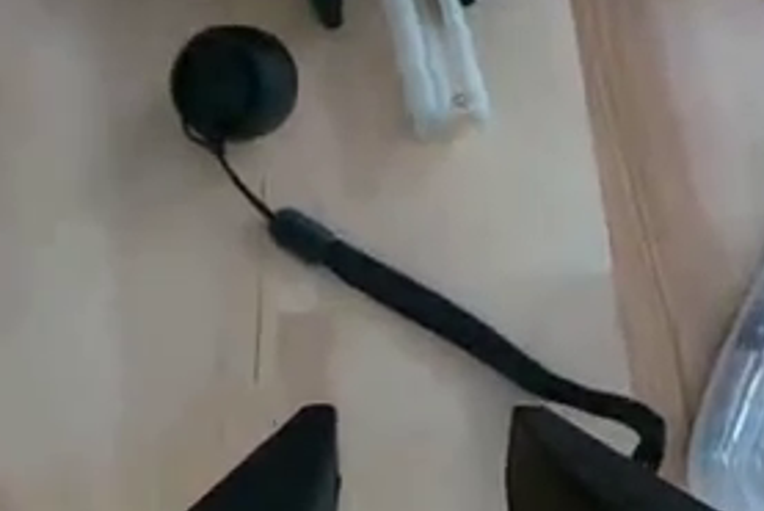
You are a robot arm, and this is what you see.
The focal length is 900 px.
[request] To close the gap between the black cap at [233, 78] and the lanyard by moving only the lanyard, which way should the arm slide it in the image, right or left?
A) left
B) right
[reply] A)
[request] Would choosing the black cap at [233, 78] be an error if the request was for whichever of the black cap at [233, 78] and the lanyard is further right in the image?
A) no
B) yes
[reply] B)
